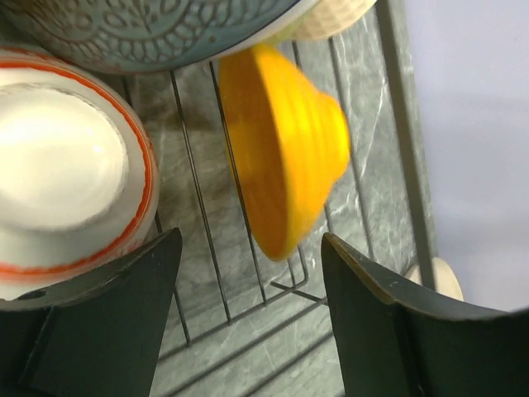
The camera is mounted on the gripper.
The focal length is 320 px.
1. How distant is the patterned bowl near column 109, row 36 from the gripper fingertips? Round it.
Looks like 4 inches.
